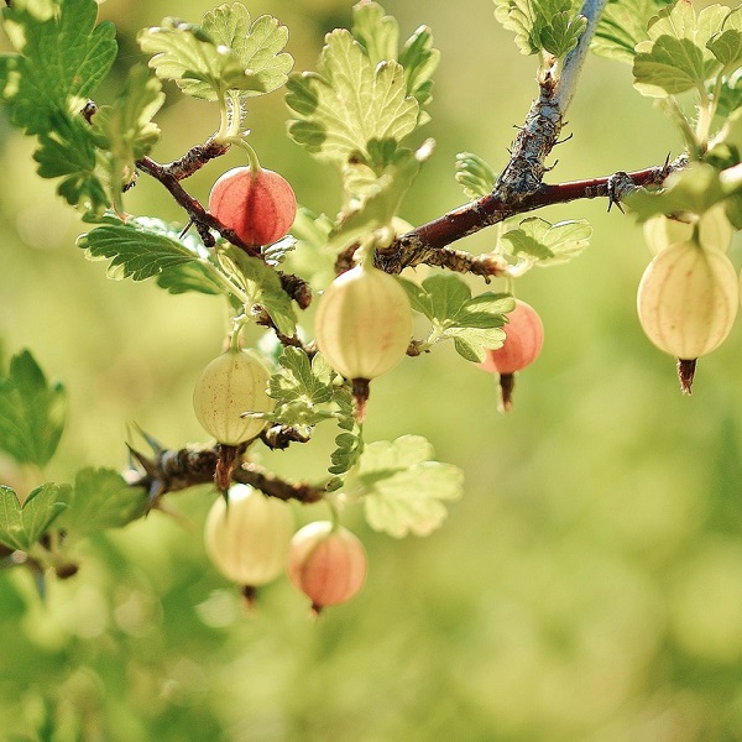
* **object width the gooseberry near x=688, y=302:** 0.6 in
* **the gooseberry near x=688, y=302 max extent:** 0.9 in
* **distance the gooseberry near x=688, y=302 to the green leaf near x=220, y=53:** 3.0 in
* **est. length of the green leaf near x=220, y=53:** 0.9 in
